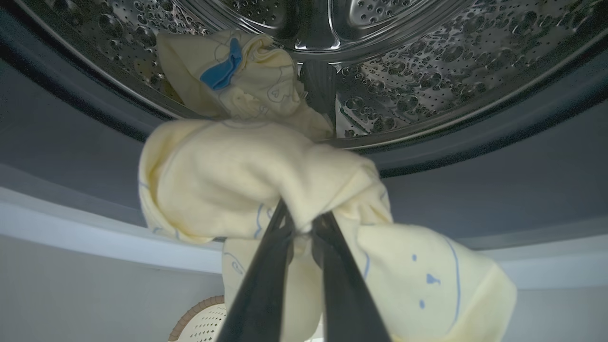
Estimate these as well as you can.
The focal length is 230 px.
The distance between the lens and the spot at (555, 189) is 9.6 cm.
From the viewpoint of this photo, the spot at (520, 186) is 10.9 cm away.
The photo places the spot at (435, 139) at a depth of 15.7 cm.
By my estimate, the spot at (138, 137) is 17.9 cm from the camera.
